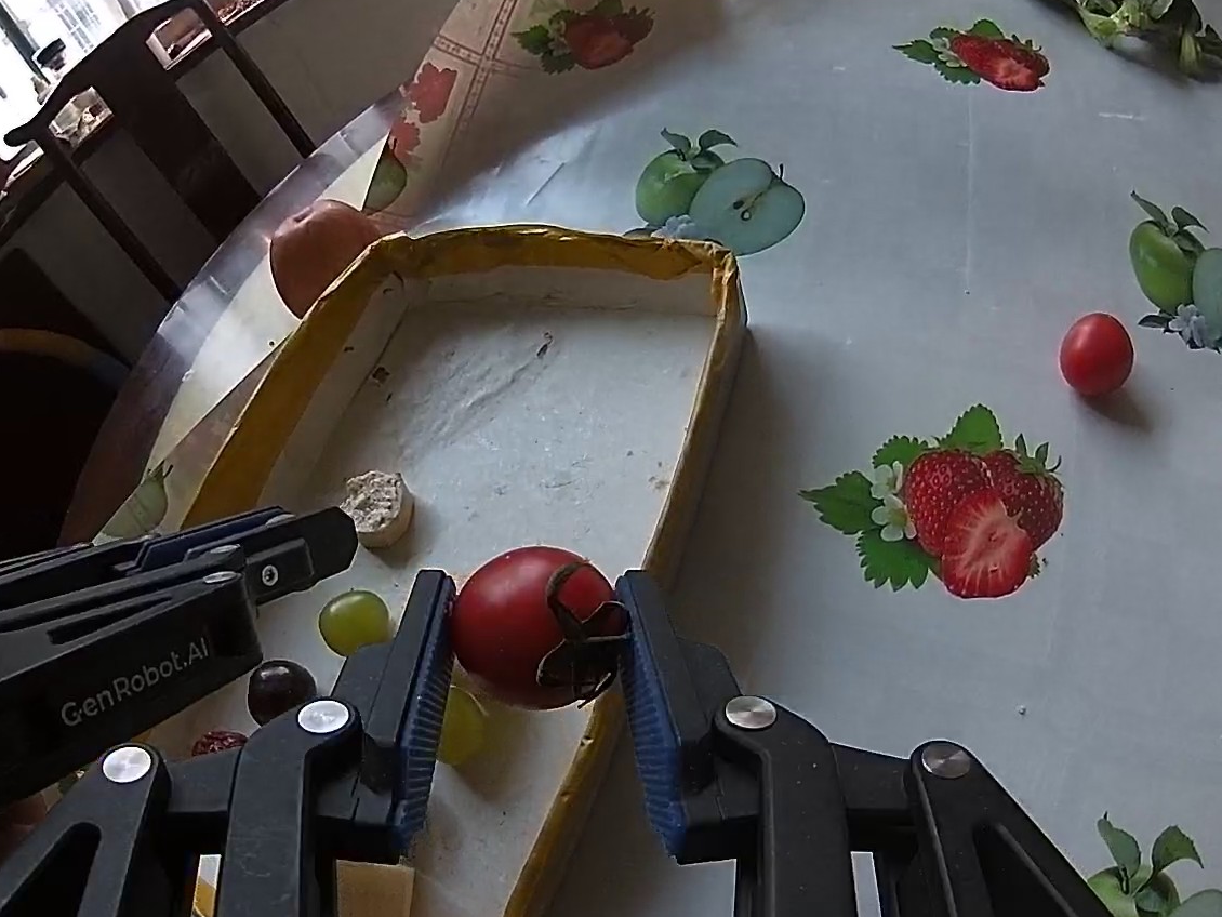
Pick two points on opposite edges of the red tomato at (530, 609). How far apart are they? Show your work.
Actual size ≈ 2.7 cm
Edge pixels: (498, 696), (553, 548)
Apparent size = √((553 - 498)² + (696 - 548)²) = 158 px
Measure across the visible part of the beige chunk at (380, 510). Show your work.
Actual size ≈ 3.2 cm
Edge pixels: (362, 474), (396, 541)
Apparent size = √((396 - 362)² + (541 - 474)²) = 75 px
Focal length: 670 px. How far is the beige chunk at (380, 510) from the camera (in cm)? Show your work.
Distance from the camera = focal length × actual size / apparent size = 670 × 3.2 / 75 = 28.6 cm
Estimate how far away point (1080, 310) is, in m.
0.202
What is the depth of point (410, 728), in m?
0.075
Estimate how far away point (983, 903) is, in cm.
4.0
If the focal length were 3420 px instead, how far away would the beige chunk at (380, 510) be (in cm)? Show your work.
Distance from the camera = focal length × actual size / apparent size = 3420 × 3.2 / 75 = 145.9 cm
